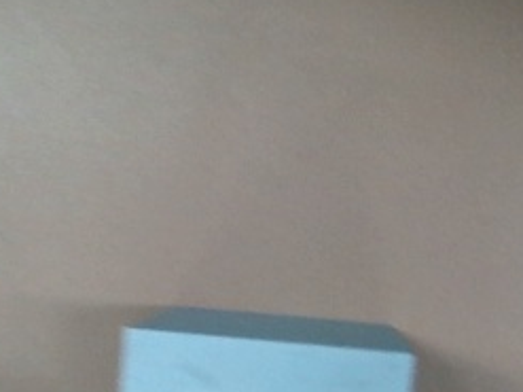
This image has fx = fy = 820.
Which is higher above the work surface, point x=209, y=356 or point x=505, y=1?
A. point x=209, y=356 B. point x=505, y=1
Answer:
A. point x=209, y=356
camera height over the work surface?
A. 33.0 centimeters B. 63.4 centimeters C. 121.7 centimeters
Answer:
A. 33.0 centimeters
